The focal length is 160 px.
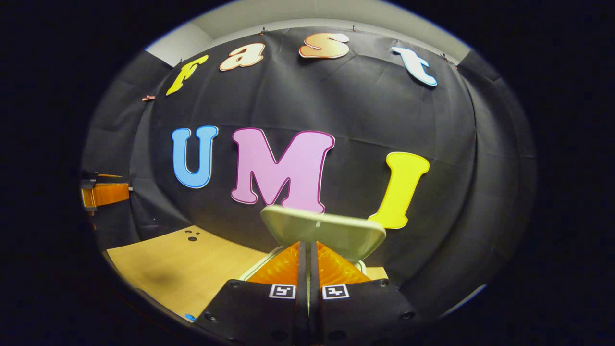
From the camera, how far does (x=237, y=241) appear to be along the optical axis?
639 millimetres

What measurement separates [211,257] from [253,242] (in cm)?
23.5

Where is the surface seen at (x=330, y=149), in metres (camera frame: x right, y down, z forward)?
(0.066, -0.092, 0.437)

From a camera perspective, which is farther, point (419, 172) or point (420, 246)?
point (420, 246)

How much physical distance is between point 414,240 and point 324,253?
1.808ft

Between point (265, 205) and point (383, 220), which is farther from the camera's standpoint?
point (265, 205)

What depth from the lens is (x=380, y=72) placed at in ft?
1.170

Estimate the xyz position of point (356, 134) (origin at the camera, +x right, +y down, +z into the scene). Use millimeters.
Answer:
(141, -141, 415)

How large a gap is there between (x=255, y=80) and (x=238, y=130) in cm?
23.5

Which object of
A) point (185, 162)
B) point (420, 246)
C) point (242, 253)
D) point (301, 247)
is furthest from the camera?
point (242, 253)

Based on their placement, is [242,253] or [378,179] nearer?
[378,179]

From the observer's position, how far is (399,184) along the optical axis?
1.346 ft

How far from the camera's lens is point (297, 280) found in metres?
0.076

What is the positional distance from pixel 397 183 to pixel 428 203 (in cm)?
16.8

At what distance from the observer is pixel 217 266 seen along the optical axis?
18.19 inches

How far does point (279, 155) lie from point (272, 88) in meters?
0.279

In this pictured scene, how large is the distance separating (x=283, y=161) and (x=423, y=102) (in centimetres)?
53.4

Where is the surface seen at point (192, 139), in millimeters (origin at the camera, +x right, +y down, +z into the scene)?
(-491, -186, 497)

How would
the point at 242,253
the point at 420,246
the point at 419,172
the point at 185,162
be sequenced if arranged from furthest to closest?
the point at 242,253
the point at 185,162
the point at 420,246
the point at 419,172

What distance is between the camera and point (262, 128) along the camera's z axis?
465 millimetres

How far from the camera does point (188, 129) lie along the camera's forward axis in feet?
1.599

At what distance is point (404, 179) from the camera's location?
0.402 metres

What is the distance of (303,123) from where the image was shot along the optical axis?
17.30 inches
